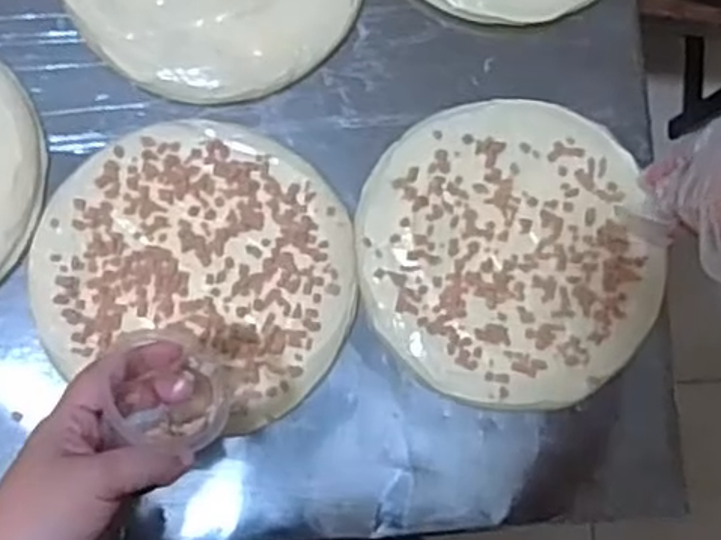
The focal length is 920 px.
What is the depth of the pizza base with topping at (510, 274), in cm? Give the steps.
Edge pixels: (354, 241), (668, 241)
Physical span ≈ 20.3 cm
Apparent span = 668 - 354 = 314 px
Depth = focal length * physical span / apparent span = 920 * 20.3 / 314 = 59.5 cm
